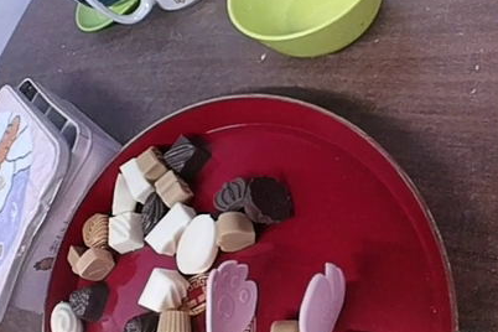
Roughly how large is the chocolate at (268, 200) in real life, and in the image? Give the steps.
True span ~ 2.8 cm
Edge pixels: (268, 177), (268, 223)
Span in the image = 223 - 177 = 46 px
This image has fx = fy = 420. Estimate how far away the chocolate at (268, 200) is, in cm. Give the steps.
Depth = focal length * true span / span in the image = 420 * 2.8 / 46 = 25.6 cm
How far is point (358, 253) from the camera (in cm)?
22.1
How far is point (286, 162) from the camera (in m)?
0.27
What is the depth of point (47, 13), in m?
0.61
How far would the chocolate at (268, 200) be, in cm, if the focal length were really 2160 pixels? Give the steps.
Depth = focal length * true span / span in the image = 2160 * 2.8 / 46 = 131.5 cm
